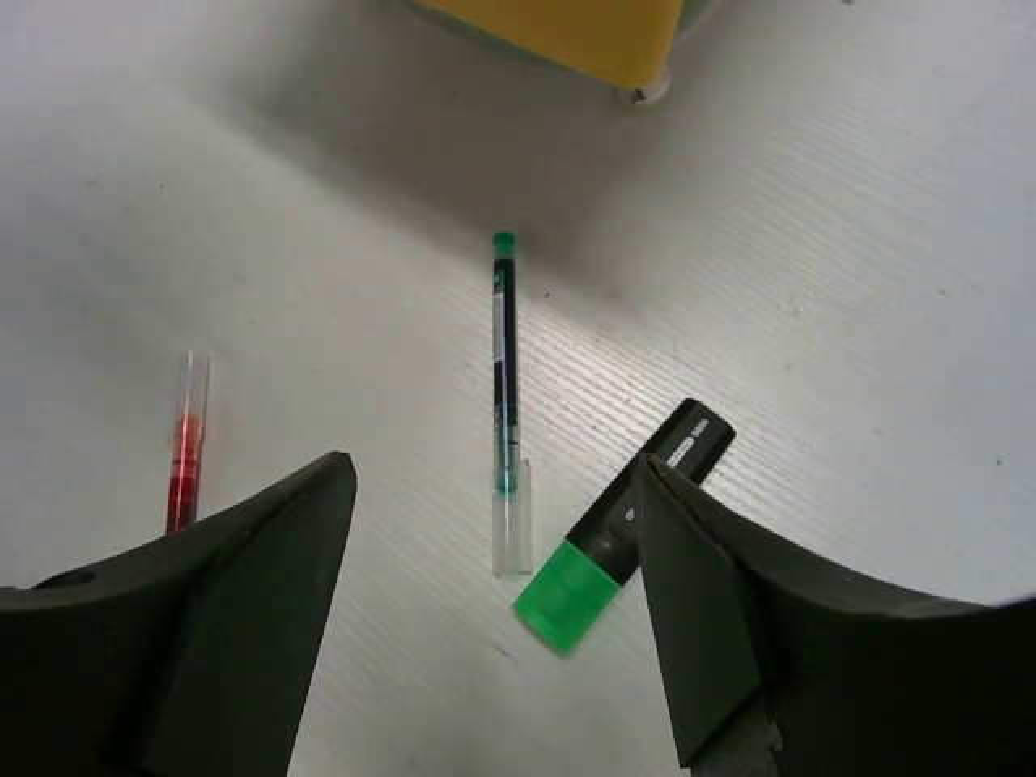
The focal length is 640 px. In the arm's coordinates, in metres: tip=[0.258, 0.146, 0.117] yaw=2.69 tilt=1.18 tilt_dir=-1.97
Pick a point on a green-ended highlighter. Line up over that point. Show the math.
Green-ended highlighter: at (591, 565)
Spot straight below the gripper: (533, 514)
Gap right in the picture ~ 0.023 m
Gap up in the picture ~ -0.019 m
Picture right, in the arm's axes = (cos(yaw), sin(yaw)) = (cos(2.69), sin(2.69)) = (-0.900, 0.436)
Picture up, in the arm's axes = (-sin(yaw), cos(yaw)) = (-0.436, -0.900)
Move = gap right * picture right + gap up * picture up = 0.023 * (-0.900, 0.436) + (-0.019) * (-0.436, -0.900) = (-0.012, 0.027) m
Target = tip + move = (0.258, 0.146) + (-0.012, 0.027) = (0.246, 0.173) m
Distance to move = sqrt((-0.012)**2 + 0.027**2) = 0.030 m
Lined up to begin with (within 0.02 m)? 0.030 >= 0.02, so no
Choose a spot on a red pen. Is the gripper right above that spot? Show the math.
Red pen: at (191, 395)
Spot straight below the gripper: (533, 514)
Gap right in the picture ~ -0.152 m
Gap up in the picture ~ 0.052 m
Picture right, in the arm's axes = (cos(yaw), sin(yaw)) = (cos(2.69), sin(2.69)) = (-0.900, 0.436)
Picture up, in the arm's axes = (-sin(yaw), cos(yaw)) = (-0.436, -0.900)
Move = gap right * picture right + gap up * picture up = -0.152 * (-0.900, 0.436) + 0.052 * (-0.436, -0.900) = (0.114, -0.113) m
Target = tip + move = (0.258, 0.146) + (0.114, -0.113) = (0.372, 0.033) m
Distance to move = sqrt(0.114**2 + (-0.113)**2) = 0.161 m
Lined up (within 0.02 m)? 0.161 >= 0.02, so no
